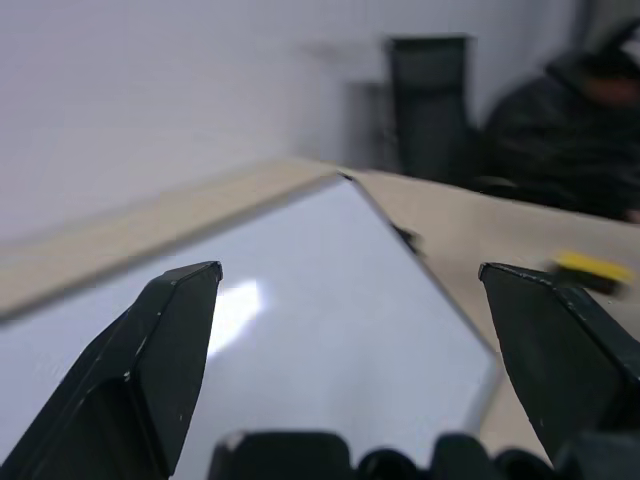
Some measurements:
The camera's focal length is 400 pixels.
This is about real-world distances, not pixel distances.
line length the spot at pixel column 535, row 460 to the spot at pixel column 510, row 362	34 mm.
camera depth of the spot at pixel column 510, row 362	90 mm.
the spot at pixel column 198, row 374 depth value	86 mm.
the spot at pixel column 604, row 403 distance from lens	63 mm.
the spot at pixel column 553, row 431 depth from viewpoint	75 mm.
